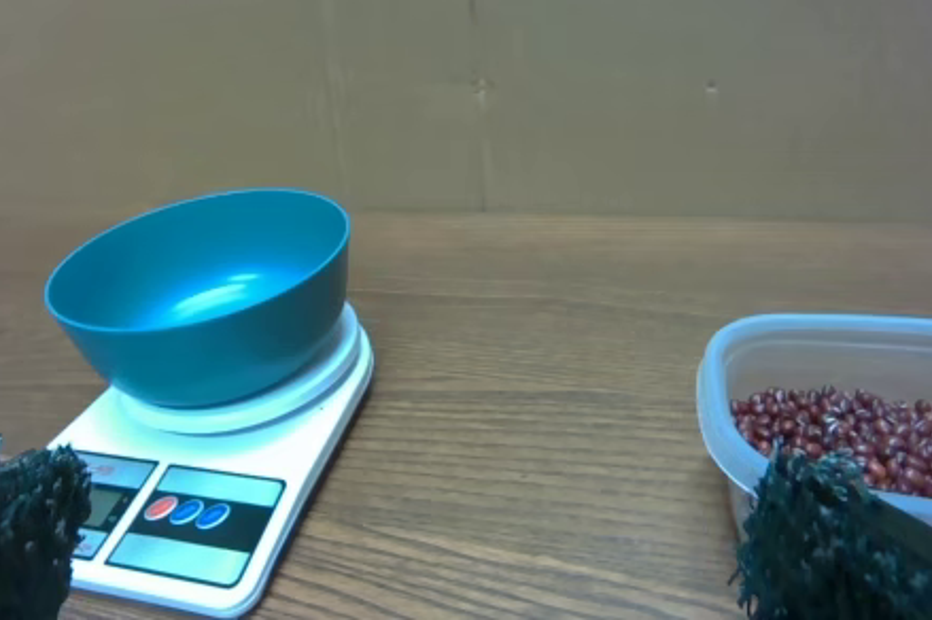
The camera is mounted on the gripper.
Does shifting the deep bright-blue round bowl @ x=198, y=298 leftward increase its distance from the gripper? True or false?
true
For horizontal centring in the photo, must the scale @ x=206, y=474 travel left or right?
right
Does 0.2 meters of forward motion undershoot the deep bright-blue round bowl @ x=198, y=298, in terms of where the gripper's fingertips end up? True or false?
true
